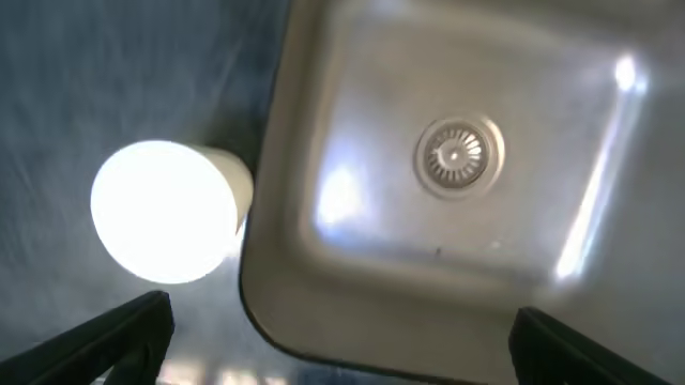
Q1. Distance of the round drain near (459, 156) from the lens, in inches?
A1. approximately 11.4 in

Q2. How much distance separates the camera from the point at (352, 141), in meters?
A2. approximately 0.287 m

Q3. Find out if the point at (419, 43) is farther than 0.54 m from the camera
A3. no

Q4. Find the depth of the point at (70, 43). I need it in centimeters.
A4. approximately 27.8 cm

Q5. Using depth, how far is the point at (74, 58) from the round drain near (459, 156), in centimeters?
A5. approximately 32.3 cm

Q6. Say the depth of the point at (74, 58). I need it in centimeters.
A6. approximately 27.9 cm

